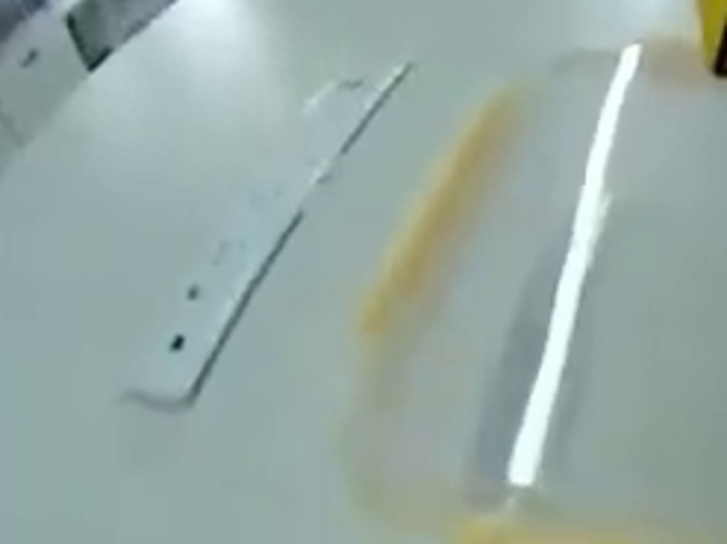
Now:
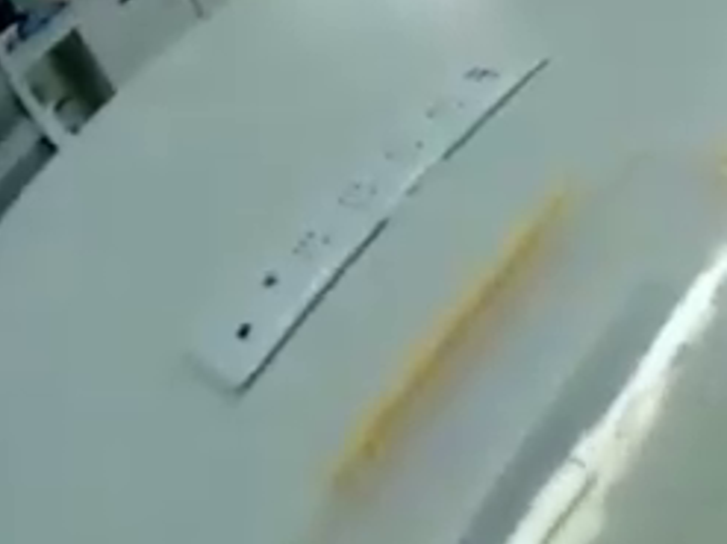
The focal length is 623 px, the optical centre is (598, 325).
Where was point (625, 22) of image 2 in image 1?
[474, 21]
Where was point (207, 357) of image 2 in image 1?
[146, 386]
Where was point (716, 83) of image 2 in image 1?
[575, 48]
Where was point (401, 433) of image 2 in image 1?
[381, 374]
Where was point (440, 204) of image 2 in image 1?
[351, 186]
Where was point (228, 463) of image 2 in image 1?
[194, 468]
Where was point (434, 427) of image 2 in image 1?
[413, 358]
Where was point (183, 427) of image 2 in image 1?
[133, 454]
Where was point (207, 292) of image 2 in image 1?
[125, 326]
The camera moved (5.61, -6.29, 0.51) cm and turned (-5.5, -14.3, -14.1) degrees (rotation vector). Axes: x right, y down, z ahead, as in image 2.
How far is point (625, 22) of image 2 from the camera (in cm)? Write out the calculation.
Match in image 1: (474, 21)
Lens distortion: too large to triangulate
Depth by eye: about 41.4 cm
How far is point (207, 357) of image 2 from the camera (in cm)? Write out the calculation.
Match in image 1: (146, 386)
Lens distortion: too large to triangulate
Depth by eye: about 28.6 cm
